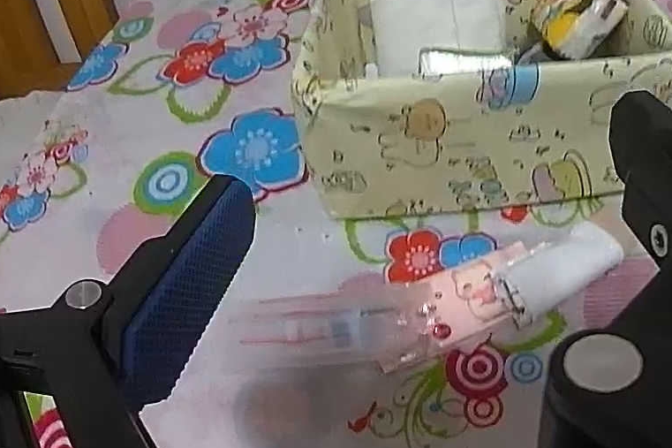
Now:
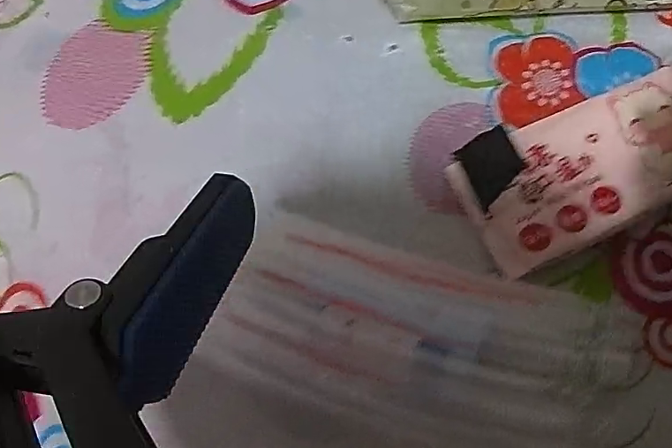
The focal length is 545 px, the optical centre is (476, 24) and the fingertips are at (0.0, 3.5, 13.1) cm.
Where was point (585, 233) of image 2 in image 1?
[428, 349]
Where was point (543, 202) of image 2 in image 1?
[406, 331]
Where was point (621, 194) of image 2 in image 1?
[451, 328]
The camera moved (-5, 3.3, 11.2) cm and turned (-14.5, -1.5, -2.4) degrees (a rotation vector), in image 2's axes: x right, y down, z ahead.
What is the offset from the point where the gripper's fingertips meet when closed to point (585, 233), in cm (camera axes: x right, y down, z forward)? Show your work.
Same point in image 1: (428, 349)
Lens distortion: too large to triangulate
Depth ≈ 13.5 cm
Right of the camera ≈ 2.9 cm
Down from the camera ≈ 5.5 cm
From the fingertips = (right, down, depth) - fingertips = (2.9, 5.5, 13.5) - (0.0, 3.5, 13.1) = (2.9, 2.0, 0.4) cm
Would the fingertips close on that exact spot? no
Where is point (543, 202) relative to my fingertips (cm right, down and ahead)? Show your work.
Same point in image 1: (406, 331)
Lens distortion: too large to triangulate
Depth ≈ 14.1 cm
Right of the camera ≈ 1.8 cm
Down from the camera ≈ 4.8 cm
From the fingertips = (right, down, depth) - fingertips = (1.8, 4.8, 14.1) - (0.0, 3.5, 13.1) = (1.8, 1.3, 1.0) cm
Would the fingertips close on that exact spot? maybe
